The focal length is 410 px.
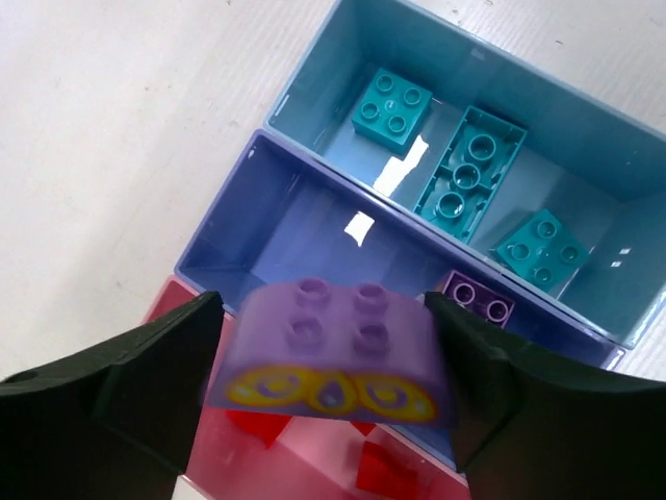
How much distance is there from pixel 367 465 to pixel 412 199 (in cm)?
14.6

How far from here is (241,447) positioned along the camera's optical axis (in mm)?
215

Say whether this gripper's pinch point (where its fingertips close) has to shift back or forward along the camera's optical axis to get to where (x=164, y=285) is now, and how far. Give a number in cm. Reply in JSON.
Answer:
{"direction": "forward", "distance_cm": 2.9}

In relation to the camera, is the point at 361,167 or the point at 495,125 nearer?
the point at 495,125

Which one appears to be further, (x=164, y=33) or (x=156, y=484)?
(x=164, y=33)

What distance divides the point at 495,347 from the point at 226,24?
10.03 inches

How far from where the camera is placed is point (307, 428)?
23.6 cm

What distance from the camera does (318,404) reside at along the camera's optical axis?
9.6 centimetres

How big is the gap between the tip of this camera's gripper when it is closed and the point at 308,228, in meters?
0.094

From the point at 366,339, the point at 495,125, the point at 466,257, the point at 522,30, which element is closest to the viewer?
the point at 366,339

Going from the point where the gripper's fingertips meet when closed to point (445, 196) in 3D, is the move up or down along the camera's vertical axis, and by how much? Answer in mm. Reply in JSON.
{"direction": "up", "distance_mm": 46}

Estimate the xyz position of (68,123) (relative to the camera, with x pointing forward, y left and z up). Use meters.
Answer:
(0.274, 0.182, 0.090)

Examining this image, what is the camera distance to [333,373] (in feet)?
0.300

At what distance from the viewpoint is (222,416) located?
0.228 metres

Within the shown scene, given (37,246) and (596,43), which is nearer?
(596,43)

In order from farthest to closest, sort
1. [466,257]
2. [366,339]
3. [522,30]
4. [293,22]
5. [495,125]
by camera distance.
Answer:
[293,22] > [522,30] > [495,125] > [466,257] > [366,339]

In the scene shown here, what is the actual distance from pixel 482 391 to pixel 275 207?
16.4 centimetres

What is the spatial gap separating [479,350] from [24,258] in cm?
31.0

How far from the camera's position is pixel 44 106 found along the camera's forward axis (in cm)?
27.8

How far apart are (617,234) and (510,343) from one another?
14.4cm

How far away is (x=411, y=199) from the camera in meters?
0.227

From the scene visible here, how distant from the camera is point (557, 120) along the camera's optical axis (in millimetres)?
174

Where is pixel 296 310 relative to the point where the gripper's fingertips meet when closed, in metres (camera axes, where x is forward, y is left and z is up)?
(-0.045, 0.004, 0.002)

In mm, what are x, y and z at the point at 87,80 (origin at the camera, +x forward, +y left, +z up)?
(272, 167, 118)

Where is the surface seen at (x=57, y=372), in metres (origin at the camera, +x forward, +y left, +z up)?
(0.079, 0.055, -0.023)

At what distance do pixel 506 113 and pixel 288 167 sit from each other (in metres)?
0.111

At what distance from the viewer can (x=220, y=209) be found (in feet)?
0.591
